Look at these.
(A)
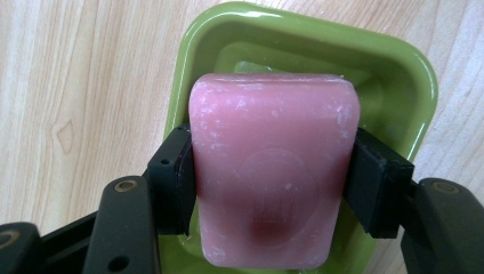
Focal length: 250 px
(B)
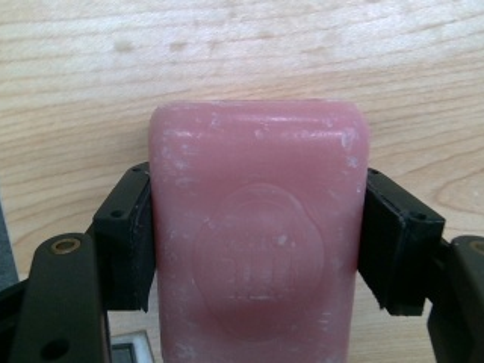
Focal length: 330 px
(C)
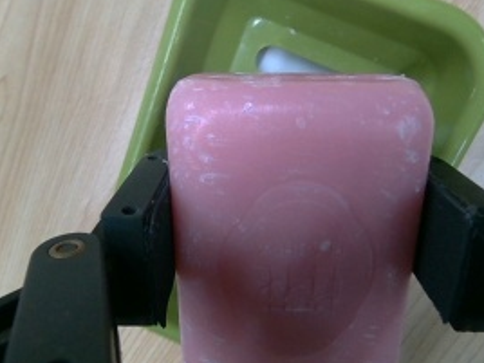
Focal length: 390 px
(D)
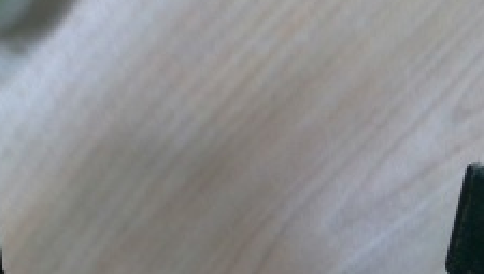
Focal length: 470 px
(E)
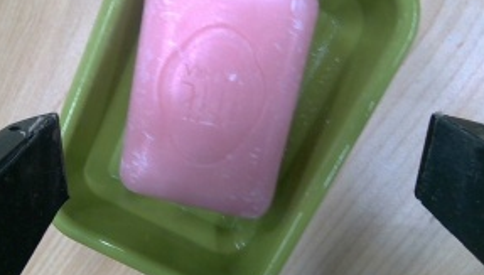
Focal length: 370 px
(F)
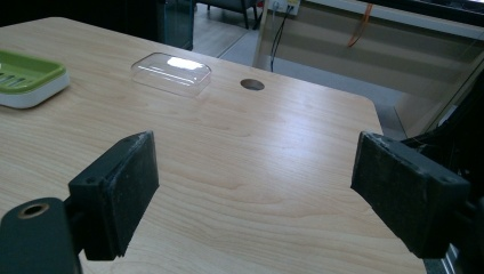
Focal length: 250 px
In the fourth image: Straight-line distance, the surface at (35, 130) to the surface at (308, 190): 3 in.
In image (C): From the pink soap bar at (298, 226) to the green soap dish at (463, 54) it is 3 in.
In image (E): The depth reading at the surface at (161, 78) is 4 in.
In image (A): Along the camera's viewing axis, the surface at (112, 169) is 6 in out.
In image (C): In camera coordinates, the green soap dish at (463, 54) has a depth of 4 in.
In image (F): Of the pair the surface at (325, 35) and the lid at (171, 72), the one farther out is the surface at (325, 35).
